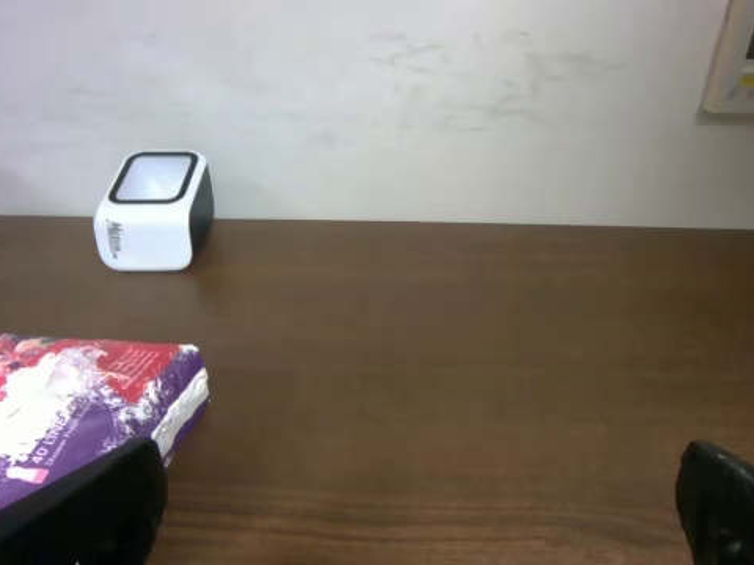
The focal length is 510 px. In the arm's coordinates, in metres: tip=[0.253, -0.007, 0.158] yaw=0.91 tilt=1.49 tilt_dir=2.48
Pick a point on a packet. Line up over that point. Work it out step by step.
Packet: at (51, 415)
Spot straight below the gripper: below the image
Error right in the image: about -0.182 m
Error up in the image: about 0.120 m
Image right, in the arm's axes = (cos(yaw), sin(yaw)) = (cos(0.91), sin(0.91)) = (0.614, 0.790)
Image up, in the arm's axes = (-sin(yaw), cos(yaw)) = (-0.790, 0.614)
Move = error right * image right + error up * image up = -0.182 * (0.614, 0.790) + 0.120 * (-0.790, 0.614) = (-0.207, -0.070) m
Goal = tip + move = (0.253, -0.007) + (-0.207, -0.070) = (0.046, -0.077) m
Distance to move = sqrt((-0.207)^2 + (-0.070)^2) = 0.219 m
Lined up to begin with (within 0.02 m)? 0.219 >= 0.02, so no
